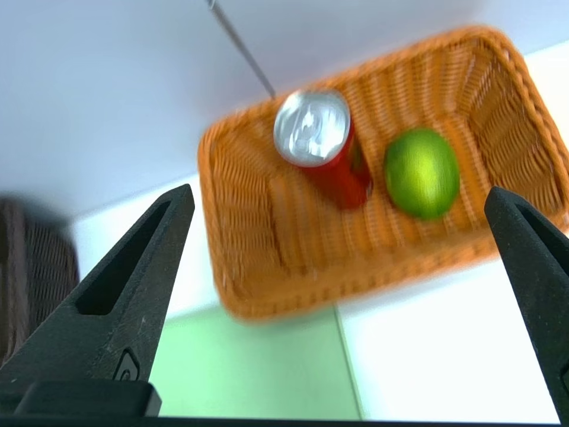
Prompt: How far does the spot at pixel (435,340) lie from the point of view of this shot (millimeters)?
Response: roughly 345 mm

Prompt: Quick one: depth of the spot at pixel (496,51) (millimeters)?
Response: roughly 310 mm

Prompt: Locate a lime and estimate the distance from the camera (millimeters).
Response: (421,173), 316 mm

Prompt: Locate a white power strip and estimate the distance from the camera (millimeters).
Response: There isn't a white power strip in this view.

